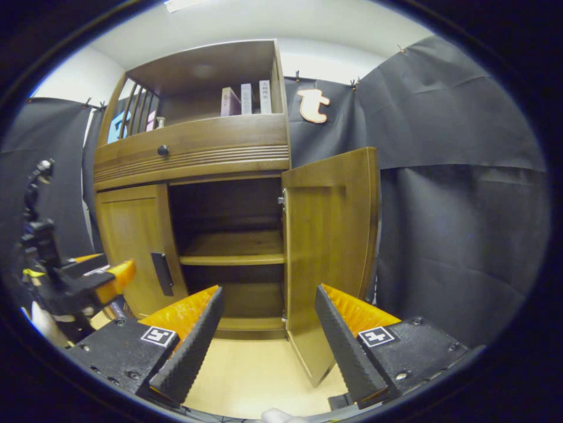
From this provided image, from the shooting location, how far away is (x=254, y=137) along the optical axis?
383 millimetres

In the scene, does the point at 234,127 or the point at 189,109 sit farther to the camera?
the point at 189,109

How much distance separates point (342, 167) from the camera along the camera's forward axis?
0.169 m

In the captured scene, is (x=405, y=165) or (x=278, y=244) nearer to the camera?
(x=278, y=244)

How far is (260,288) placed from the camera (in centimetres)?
75.3

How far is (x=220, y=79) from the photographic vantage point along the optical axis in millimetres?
624

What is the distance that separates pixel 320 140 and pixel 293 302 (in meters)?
0.922

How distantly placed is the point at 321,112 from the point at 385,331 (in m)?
1.171

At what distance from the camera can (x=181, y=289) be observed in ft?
1.387

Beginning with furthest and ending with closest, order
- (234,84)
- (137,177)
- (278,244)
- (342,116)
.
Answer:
(342,116)
(234,84)
(278,244)
(137,177)

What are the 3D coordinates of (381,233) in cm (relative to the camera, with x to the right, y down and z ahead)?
(61.1, 14.7, 101.4)

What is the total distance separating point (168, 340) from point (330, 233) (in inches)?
7.57

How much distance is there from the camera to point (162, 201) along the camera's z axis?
15.09 inches

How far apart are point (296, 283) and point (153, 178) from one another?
0.430 m

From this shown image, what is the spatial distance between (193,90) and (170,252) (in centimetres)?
87.3

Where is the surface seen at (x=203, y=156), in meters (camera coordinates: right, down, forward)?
(-0.173, -0.141, 0.375)

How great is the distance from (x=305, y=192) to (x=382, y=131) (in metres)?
0.884

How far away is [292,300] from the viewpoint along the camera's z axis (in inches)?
16.38

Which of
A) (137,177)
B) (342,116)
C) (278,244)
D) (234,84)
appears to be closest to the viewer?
(137,177)

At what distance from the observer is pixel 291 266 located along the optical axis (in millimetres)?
413

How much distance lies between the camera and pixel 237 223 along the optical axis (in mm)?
769

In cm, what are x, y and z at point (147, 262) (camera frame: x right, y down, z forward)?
(-36.6, 15.8, 39.8)

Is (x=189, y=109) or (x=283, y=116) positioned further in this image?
(x=189, y=109)
